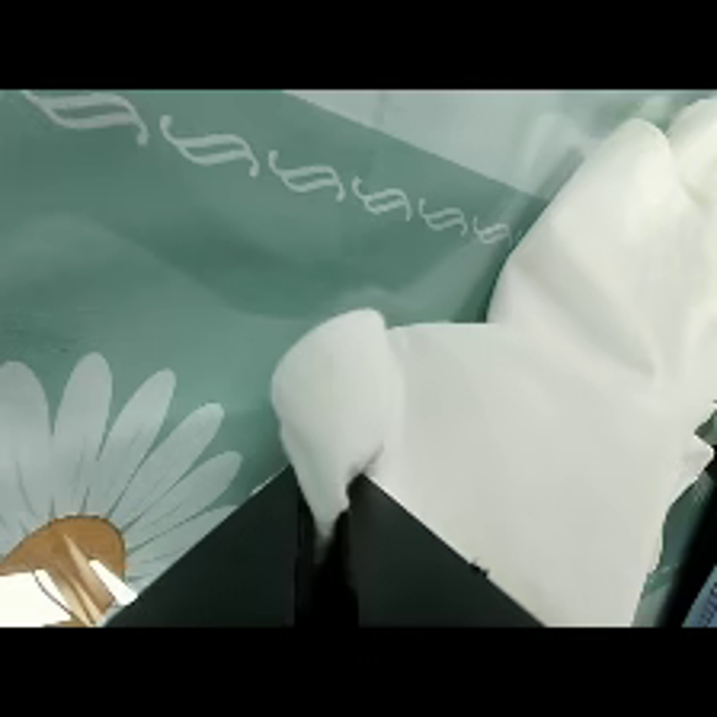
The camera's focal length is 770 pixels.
1. What is the depth value of pixel (x=440, y=216)? Give it in mm.
approximately 270 mm
2. Where along the depth axis is pixel (x=100, y=433), counting from the camera? Give it in mm.
approximately 191 mm
3. Report the depth value at pixel (x=276, y=241). Give it in mm.
approximately 216 mm
4. How far away does pixel (x=56, y=462) sit from the point where this was shot? Give it in mm.
approximately 184 mm
5. Out of pixel (x=190, y=120) and pixel (x=209, y=424), which one is the farther away?
pixel (x=209, y=424)
6. What's the distance from my viewpoint to pixel (x=136, y=200)? Give it in mm.
approximately 180 mm
7. What's the spatial distance between pixel (x=276, y=241) and pixel (x=100, y=433)? Give it in mm.
approximately 71 mm
